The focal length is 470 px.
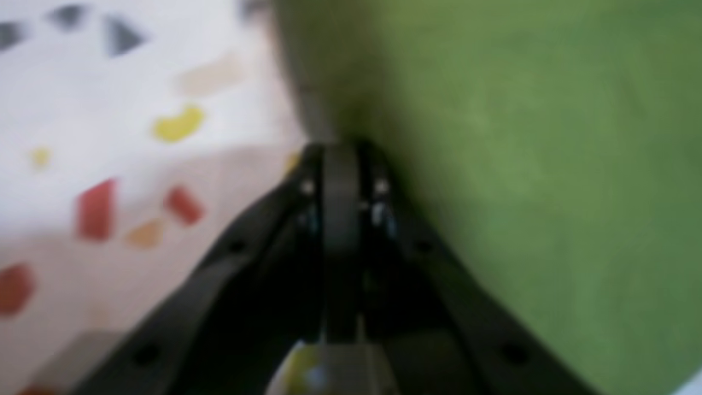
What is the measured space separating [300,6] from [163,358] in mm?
87

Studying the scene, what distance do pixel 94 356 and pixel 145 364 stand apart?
5.2cm

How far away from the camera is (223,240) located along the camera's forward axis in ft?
0.287

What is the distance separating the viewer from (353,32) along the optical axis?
11.3 centimetres

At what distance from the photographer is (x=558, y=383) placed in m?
0.060

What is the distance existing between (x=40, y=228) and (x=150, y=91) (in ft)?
0.129

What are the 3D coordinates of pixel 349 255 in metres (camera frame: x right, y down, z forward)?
(0.000, 0.012, 0.096)

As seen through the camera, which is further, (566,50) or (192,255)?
(566,50)

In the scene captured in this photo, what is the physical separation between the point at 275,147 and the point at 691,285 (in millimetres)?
130

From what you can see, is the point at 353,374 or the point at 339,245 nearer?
the point at 339,245

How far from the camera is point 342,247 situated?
0.096 m

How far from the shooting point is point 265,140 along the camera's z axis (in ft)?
0.371

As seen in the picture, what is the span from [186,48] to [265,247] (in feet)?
0.181

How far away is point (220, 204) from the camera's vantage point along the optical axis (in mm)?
110

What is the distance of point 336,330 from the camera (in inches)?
3.89

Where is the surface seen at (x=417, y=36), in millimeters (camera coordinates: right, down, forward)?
(16, -40, 115)

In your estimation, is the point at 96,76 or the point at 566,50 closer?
the point at 96,76

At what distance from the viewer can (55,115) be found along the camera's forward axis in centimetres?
10.2

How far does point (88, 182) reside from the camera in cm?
10.3

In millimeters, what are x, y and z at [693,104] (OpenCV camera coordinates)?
(104, -28, 144)

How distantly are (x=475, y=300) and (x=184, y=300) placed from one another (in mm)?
46
